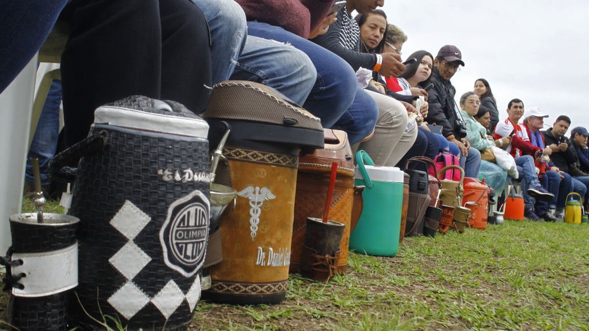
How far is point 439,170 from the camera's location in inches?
169

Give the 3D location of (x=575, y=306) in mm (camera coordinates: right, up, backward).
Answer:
(993, -499, -1778)

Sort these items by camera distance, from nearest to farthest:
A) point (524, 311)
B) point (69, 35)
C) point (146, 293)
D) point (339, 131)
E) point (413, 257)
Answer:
point (146, 293)
point (69, 35)
point (524, 311)
point (339, 131)
point (413, 257)

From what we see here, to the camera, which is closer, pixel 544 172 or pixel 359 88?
pixel 359 88

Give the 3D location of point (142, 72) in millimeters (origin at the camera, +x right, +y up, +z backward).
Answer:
(-322, 198, -1064)

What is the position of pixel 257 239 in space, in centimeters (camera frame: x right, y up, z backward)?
(-10, -19, -132)

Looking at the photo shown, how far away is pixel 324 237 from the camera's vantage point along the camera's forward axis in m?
1.67

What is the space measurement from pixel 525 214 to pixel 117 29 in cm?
767

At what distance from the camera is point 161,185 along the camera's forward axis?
917 mm

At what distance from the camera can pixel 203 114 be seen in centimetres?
141

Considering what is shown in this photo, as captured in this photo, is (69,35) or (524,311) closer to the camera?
(69,35)

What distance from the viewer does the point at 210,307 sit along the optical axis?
1251mm

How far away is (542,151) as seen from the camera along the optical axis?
8859 mm

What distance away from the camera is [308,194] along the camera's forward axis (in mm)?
1768

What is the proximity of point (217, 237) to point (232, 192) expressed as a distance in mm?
130

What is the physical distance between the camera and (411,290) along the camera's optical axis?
5.63ft

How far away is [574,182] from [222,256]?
965 cm

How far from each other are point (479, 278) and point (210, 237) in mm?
1322

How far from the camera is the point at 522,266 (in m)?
2.43

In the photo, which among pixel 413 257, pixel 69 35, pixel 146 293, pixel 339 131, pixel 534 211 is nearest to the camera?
pixel 146 293

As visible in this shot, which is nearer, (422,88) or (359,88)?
(359,88)

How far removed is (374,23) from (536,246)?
6.18ft

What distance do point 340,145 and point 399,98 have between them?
2.28 metres
